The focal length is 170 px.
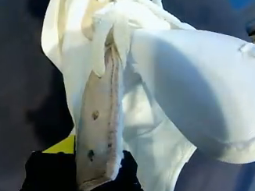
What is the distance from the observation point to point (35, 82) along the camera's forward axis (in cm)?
19.2

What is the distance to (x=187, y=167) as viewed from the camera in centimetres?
25.0

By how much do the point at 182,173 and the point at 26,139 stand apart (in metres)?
0.247

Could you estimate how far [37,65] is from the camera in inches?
7.58

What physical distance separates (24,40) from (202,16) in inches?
11.93

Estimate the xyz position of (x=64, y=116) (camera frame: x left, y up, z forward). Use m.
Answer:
(0.080, -0.029, 0.201)

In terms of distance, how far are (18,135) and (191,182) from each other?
0.959 ft

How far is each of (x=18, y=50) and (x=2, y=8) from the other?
85 mm

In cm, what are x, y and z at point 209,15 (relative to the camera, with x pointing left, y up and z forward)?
(-16.8, 14.0, 26.5)

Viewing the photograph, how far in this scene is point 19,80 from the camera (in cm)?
18.6

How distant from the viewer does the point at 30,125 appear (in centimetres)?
19.1

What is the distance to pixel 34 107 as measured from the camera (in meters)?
0.192

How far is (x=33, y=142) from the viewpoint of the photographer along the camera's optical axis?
19.2 cm

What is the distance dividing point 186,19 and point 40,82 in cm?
25.2

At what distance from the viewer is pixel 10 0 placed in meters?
0.178

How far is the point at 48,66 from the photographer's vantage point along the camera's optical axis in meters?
0.196

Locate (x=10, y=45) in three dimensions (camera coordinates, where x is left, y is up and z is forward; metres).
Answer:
(0.162, 0.070, 0.181)
